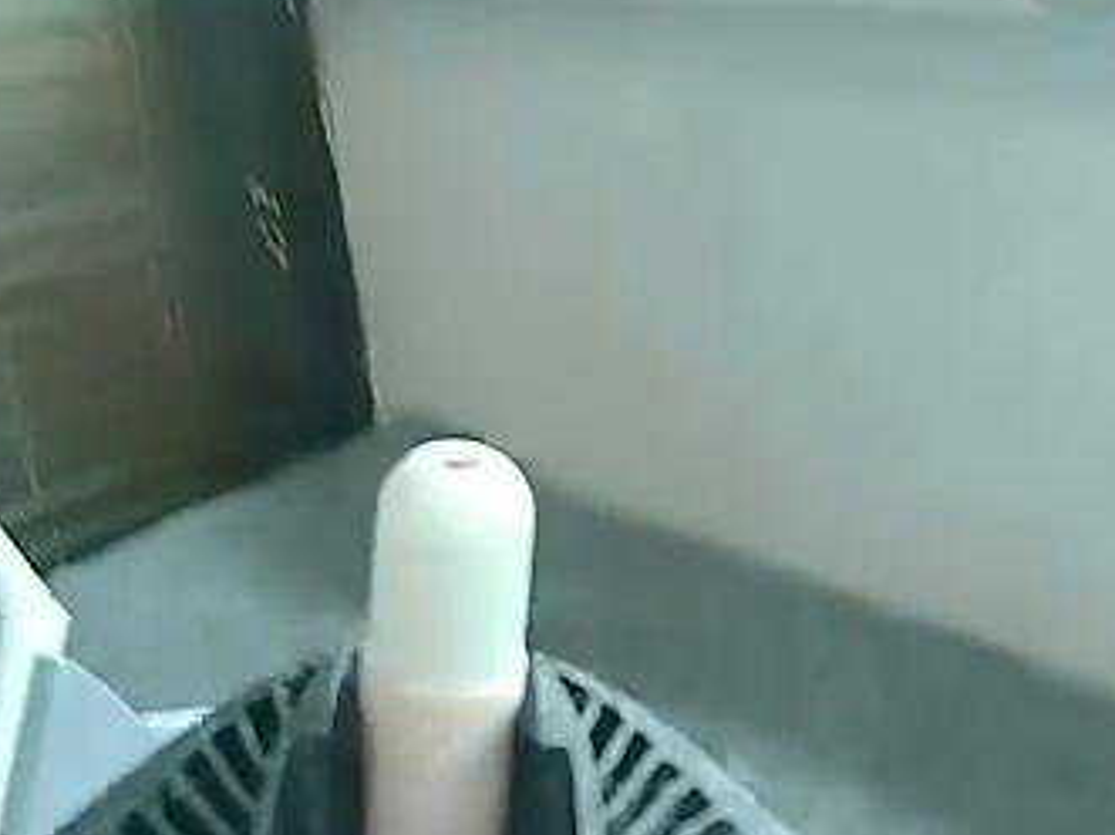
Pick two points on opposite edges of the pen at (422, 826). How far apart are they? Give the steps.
Physical span ≈ 1.1 cm
Opposite edges: (366, 821), (503, 834)
Span in pixels = √((503 - 366)² + (834 - 821)²) = 138 px
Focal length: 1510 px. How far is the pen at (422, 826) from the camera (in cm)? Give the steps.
Depth = focal length · physical span / span in pixels = 1510 · 1.1 / 138 = 12.0 cm
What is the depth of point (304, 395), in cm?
85.8
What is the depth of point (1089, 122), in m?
0.499
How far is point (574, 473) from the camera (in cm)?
76.6
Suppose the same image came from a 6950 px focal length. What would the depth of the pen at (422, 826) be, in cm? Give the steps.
Depth = focal length · physical span / span in pixels = 6950 · 1.1 / 138 = 55.4 cm
